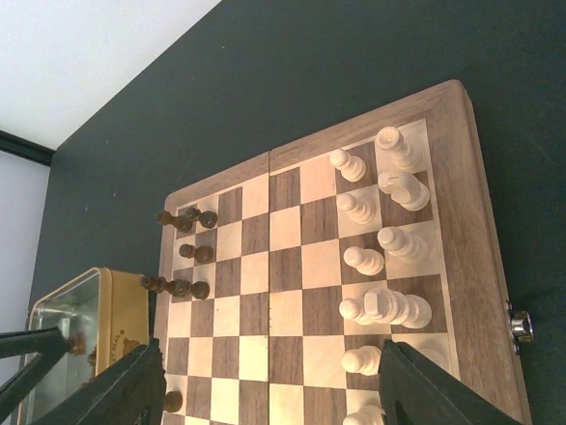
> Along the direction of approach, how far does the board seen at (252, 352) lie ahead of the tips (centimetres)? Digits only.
13.5
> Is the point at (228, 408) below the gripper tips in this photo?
yes
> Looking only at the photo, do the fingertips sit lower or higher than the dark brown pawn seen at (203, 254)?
lower
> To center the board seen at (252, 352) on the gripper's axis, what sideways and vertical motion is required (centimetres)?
1.1 to the left; 12.5 down
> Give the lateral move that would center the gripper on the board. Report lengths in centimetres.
1.1 to the left
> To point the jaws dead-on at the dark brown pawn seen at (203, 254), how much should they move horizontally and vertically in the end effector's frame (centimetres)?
5.6 to the left; 8.7 down
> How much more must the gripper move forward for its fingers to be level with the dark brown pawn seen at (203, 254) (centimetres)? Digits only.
21.0
